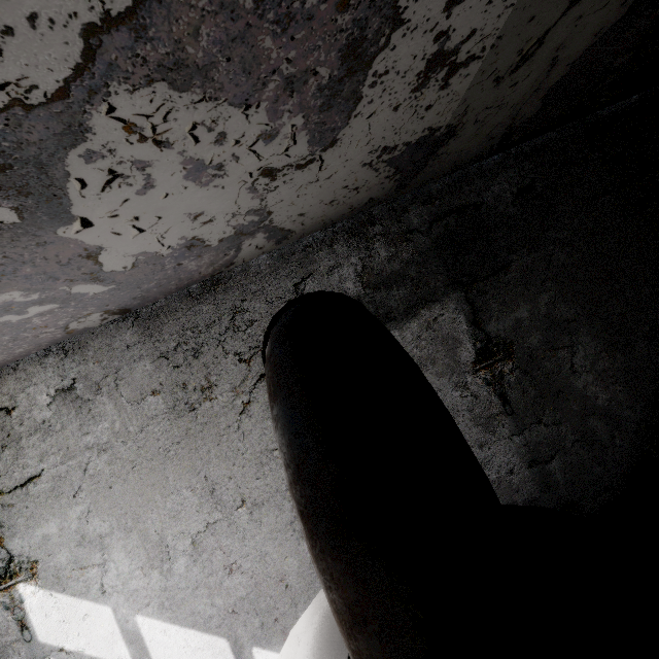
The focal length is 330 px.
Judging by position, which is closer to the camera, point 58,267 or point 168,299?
point 58,267

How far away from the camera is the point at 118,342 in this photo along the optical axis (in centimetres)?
512

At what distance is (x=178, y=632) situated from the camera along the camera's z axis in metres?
4.93

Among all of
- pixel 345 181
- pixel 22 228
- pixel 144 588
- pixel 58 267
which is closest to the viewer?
pixel 22 228

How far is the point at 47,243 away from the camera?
274cm

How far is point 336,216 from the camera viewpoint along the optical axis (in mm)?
5023

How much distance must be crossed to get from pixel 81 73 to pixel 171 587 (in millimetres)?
6236

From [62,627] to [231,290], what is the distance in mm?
5588

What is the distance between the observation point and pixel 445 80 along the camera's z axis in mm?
2939

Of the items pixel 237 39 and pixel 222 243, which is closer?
pixel 237 39

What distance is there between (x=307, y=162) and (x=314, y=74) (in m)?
1.01

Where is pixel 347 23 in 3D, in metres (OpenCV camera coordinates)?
(0.11, -1.84, 1.98)

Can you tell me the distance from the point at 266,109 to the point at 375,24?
0.87m

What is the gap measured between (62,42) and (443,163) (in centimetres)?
453

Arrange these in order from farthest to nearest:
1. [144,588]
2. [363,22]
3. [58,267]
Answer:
[144,588] → [58,267] → [363,22]

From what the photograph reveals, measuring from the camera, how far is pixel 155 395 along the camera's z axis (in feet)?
16.7

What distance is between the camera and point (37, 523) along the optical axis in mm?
4953

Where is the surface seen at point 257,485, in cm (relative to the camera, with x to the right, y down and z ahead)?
(-110, 240, 507)

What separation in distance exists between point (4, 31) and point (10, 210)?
1298mm

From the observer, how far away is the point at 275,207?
12.7ft

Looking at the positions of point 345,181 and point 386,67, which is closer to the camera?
point 386,67

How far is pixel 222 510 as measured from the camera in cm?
504

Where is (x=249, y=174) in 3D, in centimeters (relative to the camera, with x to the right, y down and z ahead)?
(-73, -142, 303)
